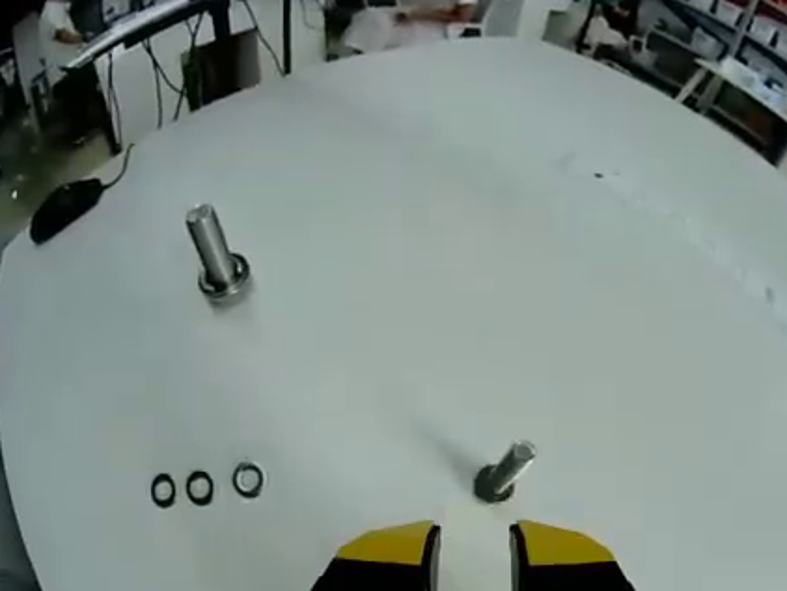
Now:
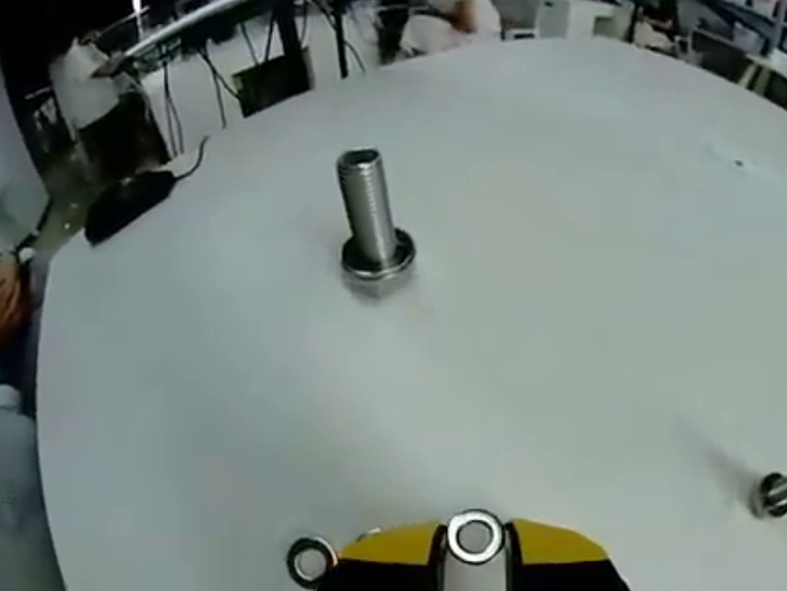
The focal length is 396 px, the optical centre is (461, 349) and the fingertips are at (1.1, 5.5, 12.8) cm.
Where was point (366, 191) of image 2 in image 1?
[206, 235]
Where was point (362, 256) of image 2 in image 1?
[212, 278]
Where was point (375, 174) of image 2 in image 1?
[212, 224]
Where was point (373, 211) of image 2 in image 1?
[214, 248]
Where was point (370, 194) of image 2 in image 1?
[209, 237]
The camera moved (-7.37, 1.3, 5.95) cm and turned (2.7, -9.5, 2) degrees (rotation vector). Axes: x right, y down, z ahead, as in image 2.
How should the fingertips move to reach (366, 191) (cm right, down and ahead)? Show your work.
Same point in image 1: (206, 235)
Lens distortion: too large to triangulate
Depth by eye: about 14.4 cm
Right of the camera: about -3.7 cm
Down from the camera: about -6.2 cm
Offset = (right, down, depth) - fingertips = (-3.7, -6.2, 14.4) - (1.1, 5.5, 12.8) = (-4.8, -11.7, 1.6) cm
If I closed now, would that point be between the fingertips? no
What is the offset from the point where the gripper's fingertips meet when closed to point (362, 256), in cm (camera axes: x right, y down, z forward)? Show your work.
Same point in image 1: (212, 278)
Lens distortion: too large to triangulate
Depth by eye: about 17.3 cm
Right of the camera: about -4.5 cm
Down from the camera: about -4.2 cm
Offset = (right, down, depth) - fingertips = (-4.5, -4.2, 17.3) - (1.1, 5.5, 12.8) = (-5.6, -9.7, 4.5) cm
If I closed now, would that point be between the fingertips? no
